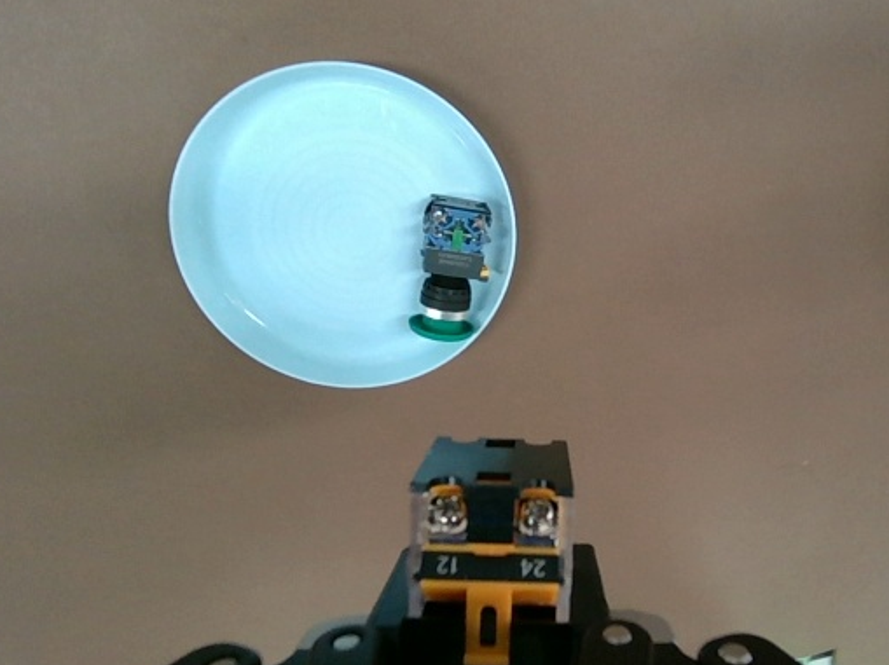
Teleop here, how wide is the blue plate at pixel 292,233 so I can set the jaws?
roughly 18.6 cm
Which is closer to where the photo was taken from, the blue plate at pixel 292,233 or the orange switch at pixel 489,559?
The orange switch.
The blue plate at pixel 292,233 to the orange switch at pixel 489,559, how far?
Estimated: 31.0 cm.
